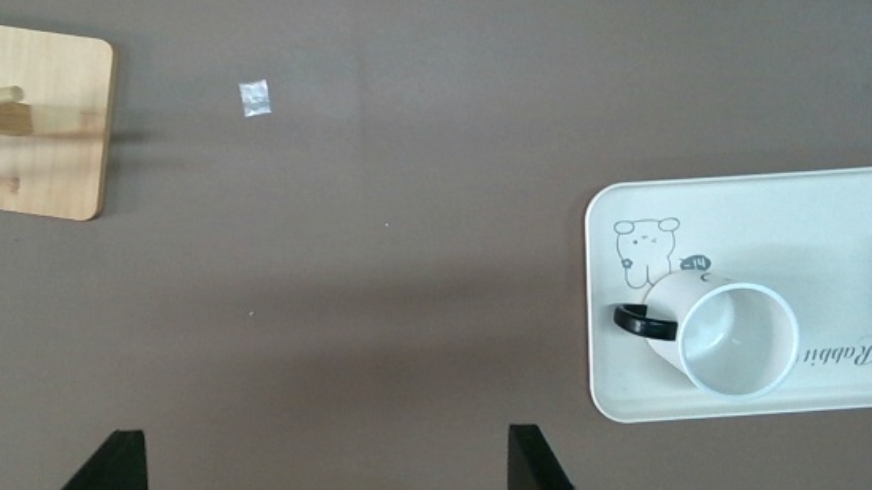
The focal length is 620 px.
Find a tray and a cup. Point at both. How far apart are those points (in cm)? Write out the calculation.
Tray: at (793, 233), depth ~ 55.2 cm
Cup: at (719, 329), depth ~ 55.1 cm
Difference across the image ~ 11.0 cm
Depth difference = 55.2 - 55.1 = 0.1 cm
Distance = sqrt(difference across the image**2 + depth difference**2) = sqrt(11.0**2 + 0.1**2) = 11.0 cm
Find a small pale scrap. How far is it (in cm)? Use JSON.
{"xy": [257, 91], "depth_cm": 54.4}
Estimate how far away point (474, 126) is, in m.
0.547
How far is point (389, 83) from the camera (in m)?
0.544
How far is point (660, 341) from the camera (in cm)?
51.0
